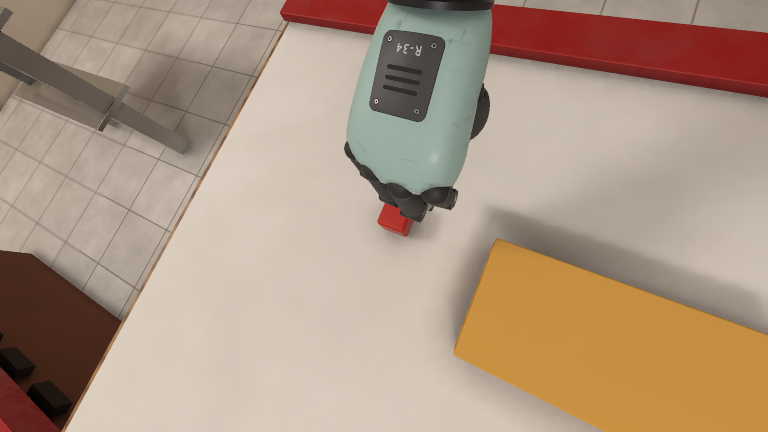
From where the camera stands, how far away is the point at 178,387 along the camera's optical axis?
362mm

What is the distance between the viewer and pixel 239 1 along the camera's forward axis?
5.857 ft

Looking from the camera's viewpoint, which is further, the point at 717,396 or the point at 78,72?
the point at 78,72

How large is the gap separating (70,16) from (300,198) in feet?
10.608

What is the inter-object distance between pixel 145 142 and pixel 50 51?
143.1 cm

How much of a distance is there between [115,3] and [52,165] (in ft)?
4.077

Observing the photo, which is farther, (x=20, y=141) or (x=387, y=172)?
(x=20, y=141)

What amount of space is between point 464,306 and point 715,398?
18.1 cm

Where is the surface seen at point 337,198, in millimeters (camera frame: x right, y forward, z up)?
(-59, 377, 22)

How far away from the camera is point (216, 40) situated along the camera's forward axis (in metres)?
1.743

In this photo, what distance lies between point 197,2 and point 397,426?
8.269 ft

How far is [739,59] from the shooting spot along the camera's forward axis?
29.0 cm

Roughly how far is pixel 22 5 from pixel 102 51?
2.257 feet

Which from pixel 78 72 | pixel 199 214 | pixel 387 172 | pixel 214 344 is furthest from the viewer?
pixel 78 72

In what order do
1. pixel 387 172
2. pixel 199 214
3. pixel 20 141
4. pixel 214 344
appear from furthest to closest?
1. pixel 20 141
2. pixel 199 214
3. pixel 214 344
4. pixel 387 172

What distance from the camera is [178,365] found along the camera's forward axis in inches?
14.56

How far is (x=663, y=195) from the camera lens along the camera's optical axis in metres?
0.290

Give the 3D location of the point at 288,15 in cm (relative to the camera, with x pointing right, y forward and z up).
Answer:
(-14.9, 46.7, 31.3)

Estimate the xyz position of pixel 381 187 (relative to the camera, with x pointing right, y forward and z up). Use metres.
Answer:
(-0.002, 0.197, 0.019)

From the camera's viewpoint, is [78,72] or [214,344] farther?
[78,72]

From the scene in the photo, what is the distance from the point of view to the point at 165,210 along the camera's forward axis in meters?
1.496

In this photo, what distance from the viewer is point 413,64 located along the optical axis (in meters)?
0.149

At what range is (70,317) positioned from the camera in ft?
4.087
